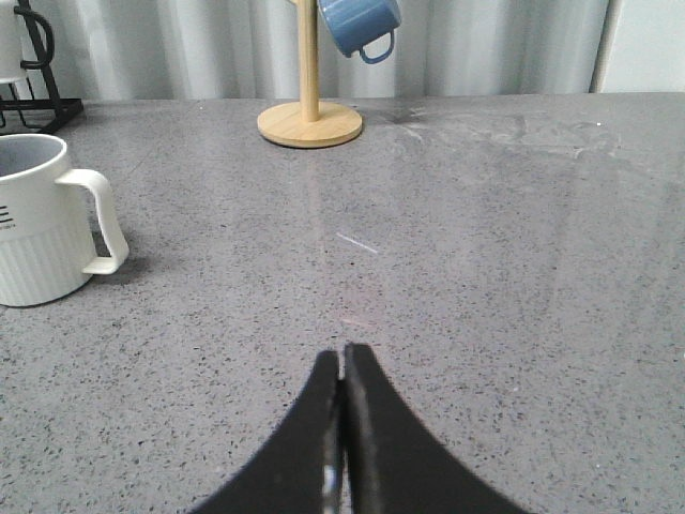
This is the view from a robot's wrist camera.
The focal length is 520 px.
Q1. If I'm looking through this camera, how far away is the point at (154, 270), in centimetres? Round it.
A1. Around 39 centimetres

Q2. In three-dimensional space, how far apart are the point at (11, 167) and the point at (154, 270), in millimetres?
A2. Around 116 millimetres

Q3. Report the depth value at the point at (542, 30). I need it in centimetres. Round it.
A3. Around 70 centimetres

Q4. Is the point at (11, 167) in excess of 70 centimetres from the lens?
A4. No

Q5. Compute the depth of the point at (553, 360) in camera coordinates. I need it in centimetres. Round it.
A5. Around 30 centimetres

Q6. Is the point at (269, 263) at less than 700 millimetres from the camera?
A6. Yes

